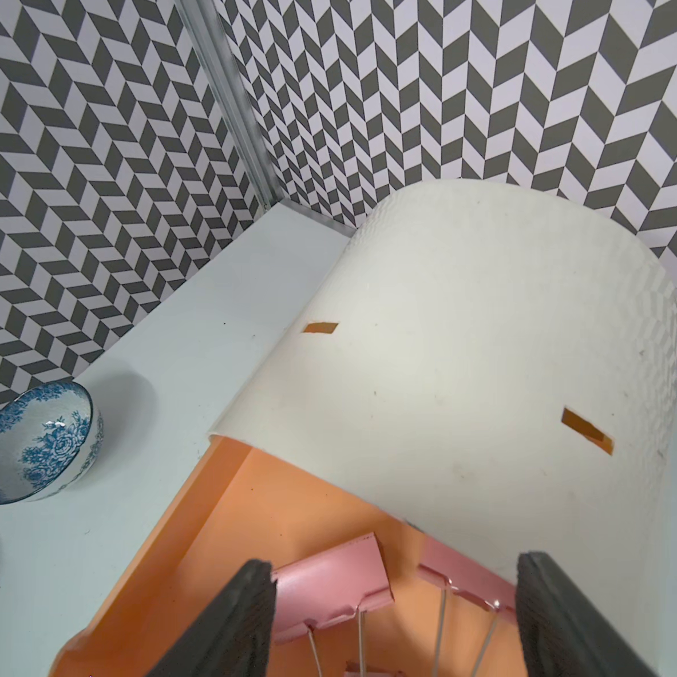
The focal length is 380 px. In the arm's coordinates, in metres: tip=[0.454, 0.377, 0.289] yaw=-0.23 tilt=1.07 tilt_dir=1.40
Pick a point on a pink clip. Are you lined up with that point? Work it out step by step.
Pink clip: pixel (332, 585)
Going straight down, the gripper lands at: (394, 596)
Gap right in the image ≈ -0.024 m
Gap up in the image ≈ 0.003 m
Image right, in the arm's axes = (cos(yaw), sin(yaw)) = (cos(-0.23), sin(-0.23)) = (0.974, -0.228)
Image up, in the arm's axes = (-sin(yaw), cos(yaw)) = (0.228, 0.974)
Move = gap right · image right + gap up · image up = -0.024 · (0.974, -0.228) + 0.003 · (0.228, 0.974) = (-0.023, 0.008) m
New position = tip + move = (0.454, 0.377) + (-0.023, 0.008) = (0.431, 0.385) m
Length of the move = √((-0.023)² + 0.008²) = 0.024 m
Lined up (within 0.02 m)? 0.024 ≥ 0.02, so no
